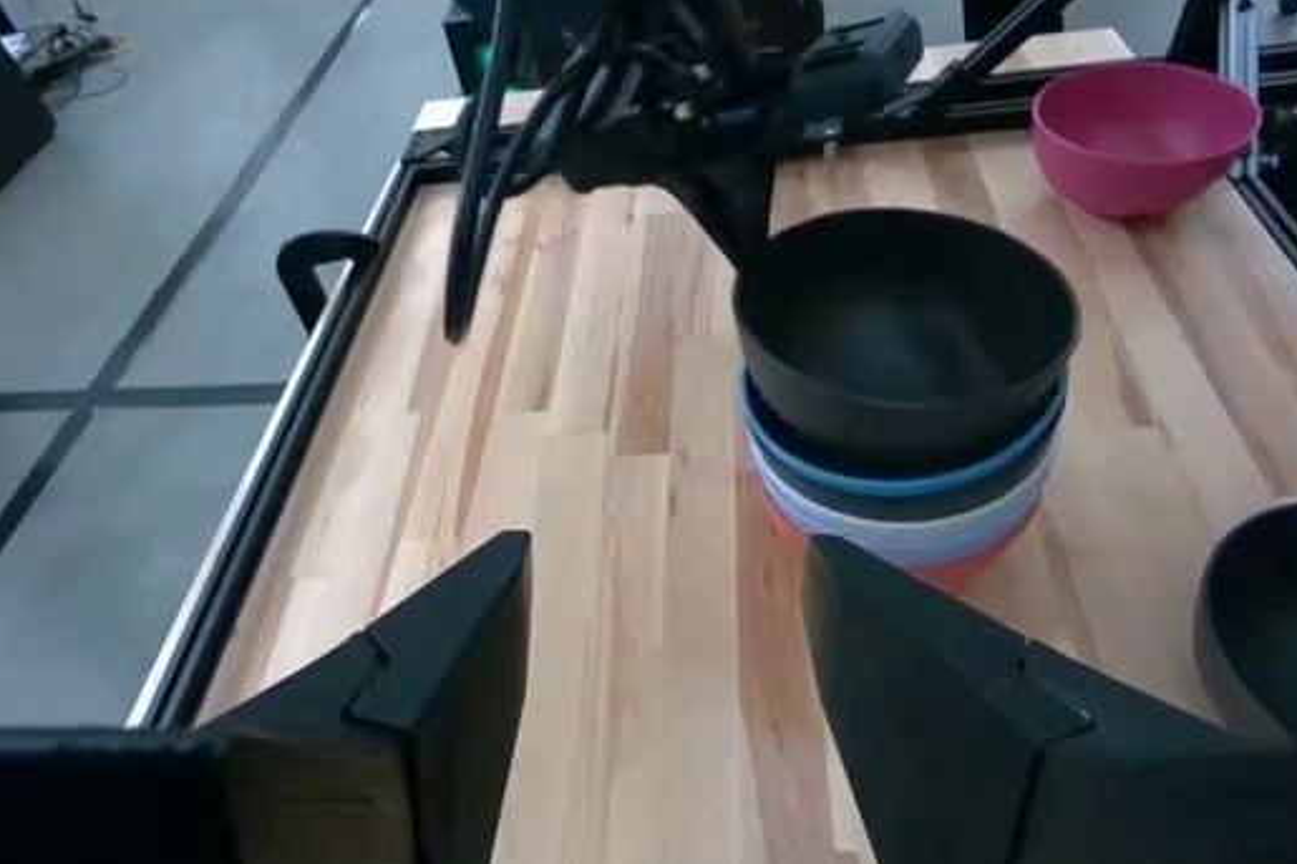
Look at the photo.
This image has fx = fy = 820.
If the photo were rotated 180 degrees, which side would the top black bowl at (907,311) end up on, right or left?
left

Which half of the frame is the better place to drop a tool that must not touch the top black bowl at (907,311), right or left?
left

